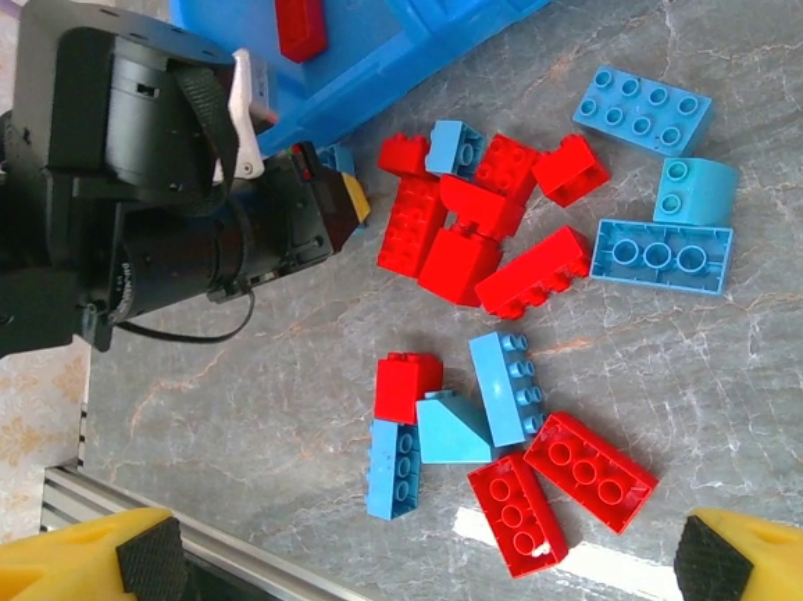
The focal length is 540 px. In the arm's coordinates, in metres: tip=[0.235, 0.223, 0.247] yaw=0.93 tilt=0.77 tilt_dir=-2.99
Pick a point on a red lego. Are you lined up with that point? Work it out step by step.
Red lego: pixel (567, 451)
Spot straight below the gripper: (678, 417)
Gap right in the picture: about -0.057 m
Gap up in the picture: about -0.021 m
Picture right, in the arm's axes = (cos(yaw), sin(yaw)) = (cos(0.93), sin(0.93)) = (0.598, 0.802)
Picture up, in the arm's axes = (-sin(yaw), cos(yaw)) = (-0.802, 0.598)
Move = gap right * picture right + gap up * picture up = -0.057 * (0.598, 0.802) + (-0.021) * (-0.802, 0.598) = (-0.017, -0.058) m
Target = tip + move = (0.235, 0.223) + (-0.017, -0.058) = (0.218, 0.165) m
Length of the move = sqrt((-0.017)^2 + (-0.058)^2) = 0.060 m
Lined up (within 0.02 m)? 0.060 >= 0.02, so no
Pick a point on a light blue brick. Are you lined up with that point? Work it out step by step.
Light blue brick: pixel (506, 374)
Spot straight below the gripper: (678, 417)
Gap right in the picture: about -0.084 m
Gap up in the picture: about 0.022 m
Picture right, in the arm's axes = (cos(yaw), sin(yaw)) = (cos(0.93), sin(0.93)) = (0.598, 0.802)
Picture up, in the arm's axes = (-sin(yaw), cos(yaw)) = (-0.802, 0.598)
Move = gap right * picture right + gap up * picture up = -0.084 * (0.598, 0.802) + 0.022 * (-0.802, 0.598) = (-0.068, -0.054) m
Target = tip + move = (0.235, 0.223) + (-0.068, -0.054) = (0.167, 0.169) m
Length of the move = sqrt((-0.068)^2 + (-0.054)^2) = 0.087 m
Lined up (within 0.02 m)? 0.087 >= 0.02, so no
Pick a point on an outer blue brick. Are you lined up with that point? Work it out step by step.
Outer blue brick: pixel (660, 118)
Spot straight below the gripper: (678, 417)
Gap right in the picture: about -0.002 m
Gap up in the picture: about 0.155 m
Picture right, in the arm's axes = (cos(yaw), sin(yaw)) = (cos(0.93), sin(0.93)) = (0.598, 0.802)
Picture up, in the arm's axes = (-sin(yaw), cos(yaw)) = (-0.802, 0.598)
Move = gap right * picture right + gap up * picture up = -0.002 * (0.598, 0.802) + 0.155 * (-0.802, 0.598) = (-0.126, 0.091) m
Target = tip + move = (0.235, 0.223) + (-0.126, 0.091) = (0.109, 0.314) m
Length of the move = sqrt((-0.126)^2 + 0.091^2) = 0.155 m
Lined up (within 0.02 m)? 0.155 >= 0.02, so no
